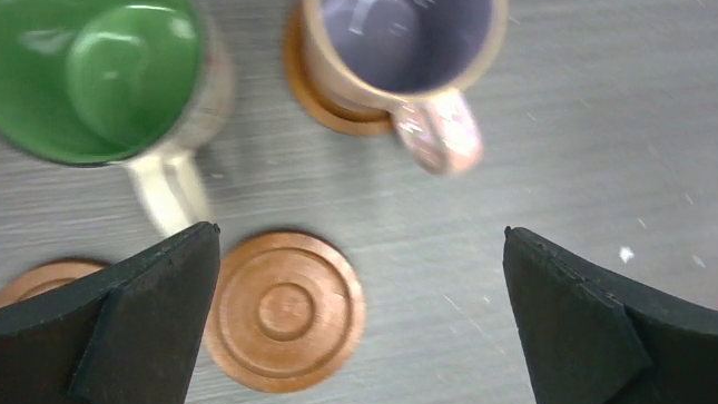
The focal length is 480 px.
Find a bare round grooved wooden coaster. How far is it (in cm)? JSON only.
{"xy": [285, 311], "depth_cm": 32.5}
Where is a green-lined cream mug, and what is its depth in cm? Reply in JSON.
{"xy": [80, 42], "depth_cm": 28.0}
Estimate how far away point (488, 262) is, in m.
0.351
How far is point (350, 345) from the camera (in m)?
0.332
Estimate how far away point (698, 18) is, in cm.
36.6
